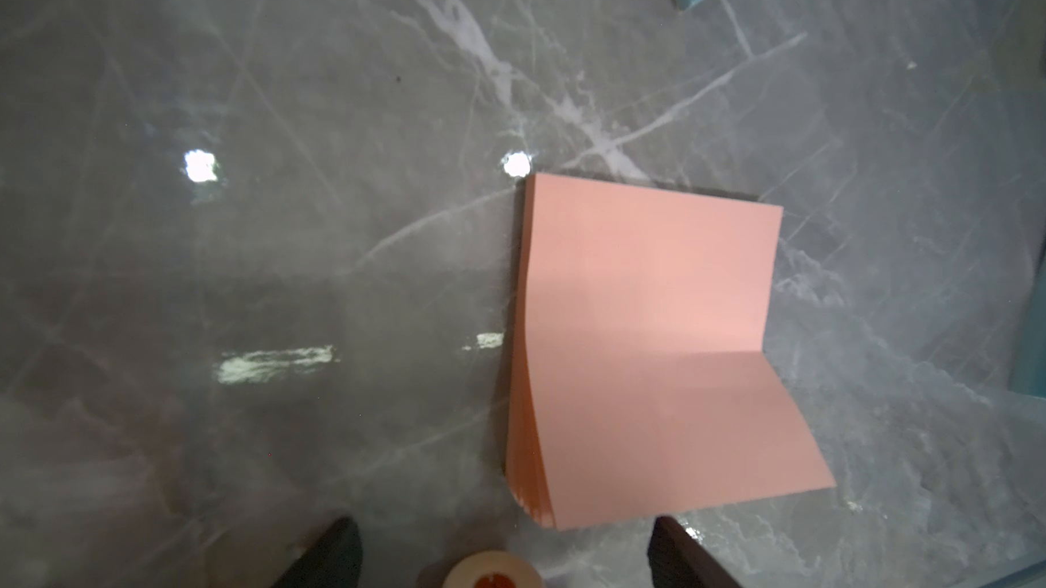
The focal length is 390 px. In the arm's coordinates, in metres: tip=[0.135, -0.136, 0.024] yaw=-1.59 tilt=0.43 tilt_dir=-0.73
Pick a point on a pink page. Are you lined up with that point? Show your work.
Pink page: at (663, 320)
Spot straight below the gripper: (494, 506)
Offset right in the picture ~ 0.046 m
Offset up in the picture ~ 0.048 m
Picture right, in the arm's axes = (cos(yaw), sin(yaw)) = (cos(-1.59), sin(-1.59)) = (-0.019, -1.000)
Picture up, in the arm's axes = (-sin(yaw), cos(yaw)) = (1.000, -0.019)
Move = offset right * picture right + offset up * picture up = 0.046 * (-0.019, -1.000) + 0.048 * (1.000, -0.019) = (0.047, -0.047) m
New position = tip + move = (0.135, -0.136) + (0.047, -0.047) = (0.182, -0.183) m
Distance to move = sqrt(0.047**2 + (-0.047)**2) = 0.066 m
Lined up (within 0.02 m)? 0.066 >= 0.02, so no
